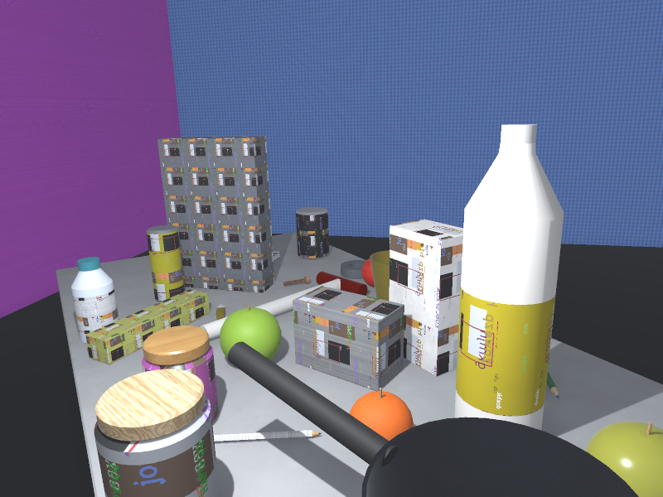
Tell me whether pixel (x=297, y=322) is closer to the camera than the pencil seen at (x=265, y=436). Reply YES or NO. NO
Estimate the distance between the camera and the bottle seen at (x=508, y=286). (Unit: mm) 440
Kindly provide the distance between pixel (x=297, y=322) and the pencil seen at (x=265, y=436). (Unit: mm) 169
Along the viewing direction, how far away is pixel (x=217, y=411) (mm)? 544
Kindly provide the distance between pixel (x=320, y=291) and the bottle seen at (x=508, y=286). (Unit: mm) 285
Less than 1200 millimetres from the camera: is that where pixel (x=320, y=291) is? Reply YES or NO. YES
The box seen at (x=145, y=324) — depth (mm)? 719
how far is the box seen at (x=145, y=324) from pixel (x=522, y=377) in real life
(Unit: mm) 520
